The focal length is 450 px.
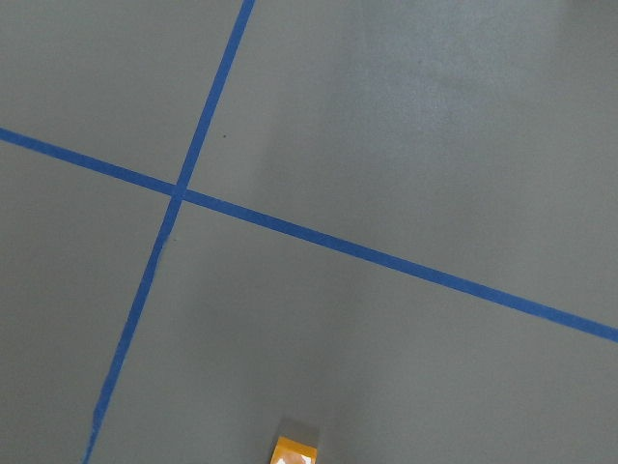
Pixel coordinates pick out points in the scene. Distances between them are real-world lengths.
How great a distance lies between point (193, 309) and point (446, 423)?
0.716 feet

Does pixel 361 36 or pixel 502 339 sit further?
pixel 361 36

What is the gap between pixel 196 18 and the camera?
38.6cm

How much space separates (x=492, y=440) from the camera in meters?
0.34

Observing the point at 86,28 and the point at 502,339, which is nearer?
the point at 502,339

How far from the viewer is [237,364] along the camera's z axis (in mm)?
358

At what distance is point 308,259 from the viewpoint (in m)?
0.36

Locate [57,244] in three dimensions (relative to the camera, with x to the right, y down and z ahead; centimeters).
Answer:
(-21.3, 1.1, 37.6)

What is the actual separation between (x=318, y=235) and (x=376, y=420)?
0.498 ft

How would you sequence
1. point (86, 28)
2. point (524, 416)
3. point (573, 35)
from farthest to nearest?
point (86, 28), point (573, 35), point (524, 416)

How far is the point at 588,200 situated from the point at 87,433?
1.451ft

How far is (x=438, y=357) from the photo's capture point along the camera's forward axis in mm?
349

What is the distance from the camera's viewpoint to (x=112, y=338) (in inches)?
14.42

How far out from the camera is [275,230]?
0.37 metres

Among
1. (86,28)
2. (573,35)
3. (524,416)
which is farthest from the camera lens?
(86,28)

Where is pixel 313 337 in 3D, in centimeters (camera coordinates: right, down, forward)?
(0.3, 8.6, 35.6)

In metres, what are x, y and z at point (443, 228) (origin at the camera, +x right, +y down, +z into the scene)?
(0.107, -0.002, 0.357)

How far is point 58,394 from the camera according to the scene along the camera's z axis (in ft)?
1.20

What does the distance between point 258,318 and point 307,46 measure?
230 mm

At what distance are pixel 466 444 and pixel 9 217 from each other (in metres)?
0.42

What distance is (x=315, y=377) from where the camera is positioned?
1.159 feet

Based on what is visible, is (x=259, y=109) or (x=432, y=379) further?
(x=259, y=109)

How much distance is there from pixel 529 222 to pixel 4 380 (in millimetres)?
447
